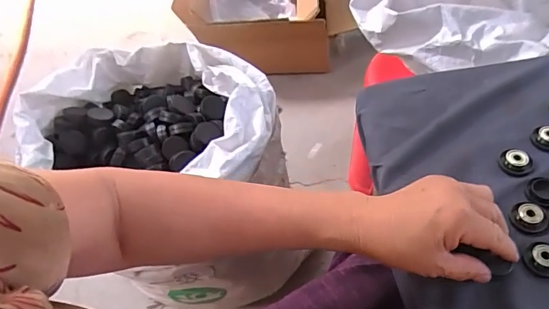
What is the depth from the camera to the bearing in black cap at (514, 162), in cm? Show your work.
Opposite edges: (499, 162), (532, 162)
Real size across the line of sight ≈ 3.4 cm
Apparent size = 532 − 499 = 33 px
Focal length ≈ 430 px
Distance from the camera = focal length × real size / apparent size = 430 × 3.4 / 33 = 44.3 cm
